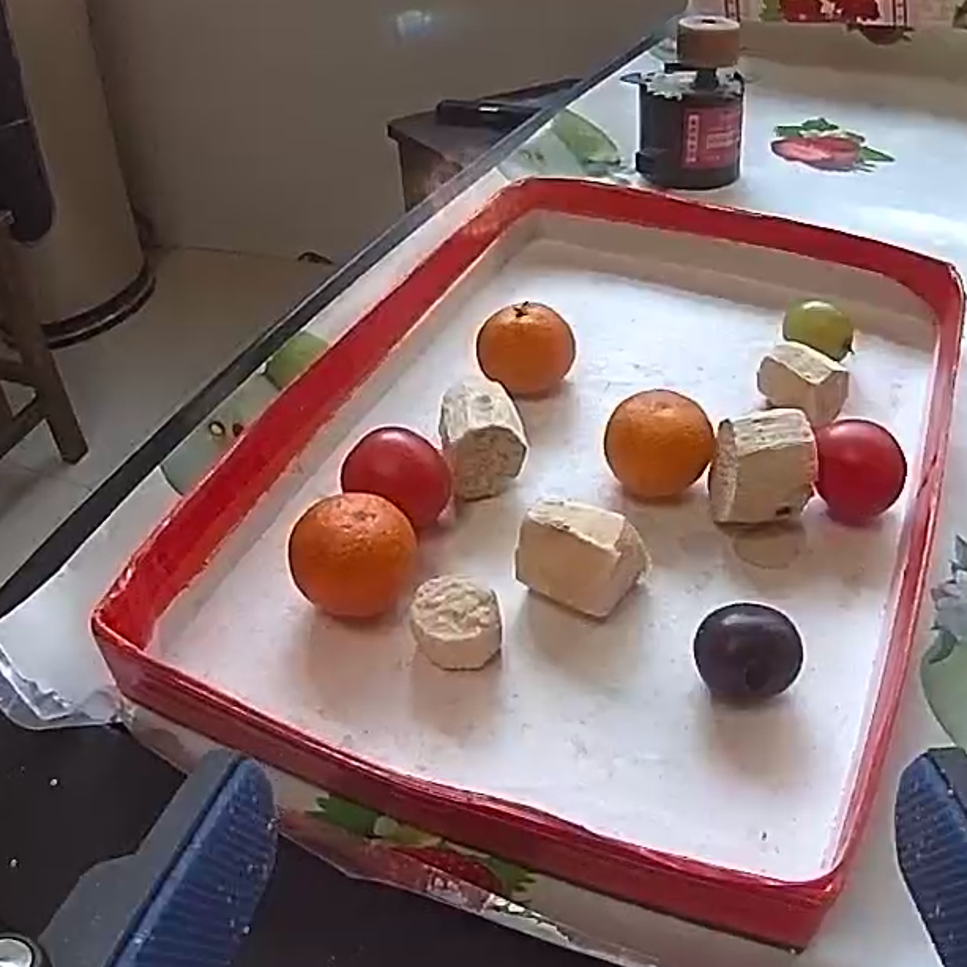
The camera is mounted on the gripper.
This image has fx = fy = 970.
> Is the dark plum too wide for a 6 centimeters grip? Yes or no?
no
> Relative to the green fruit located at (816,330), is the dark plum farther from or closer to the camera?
closer
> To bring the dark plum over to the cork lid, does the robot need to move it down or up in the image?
up
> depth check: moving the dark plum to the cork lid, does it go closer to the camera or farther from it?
farther
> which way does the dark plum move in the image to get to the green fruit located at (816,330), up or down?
up
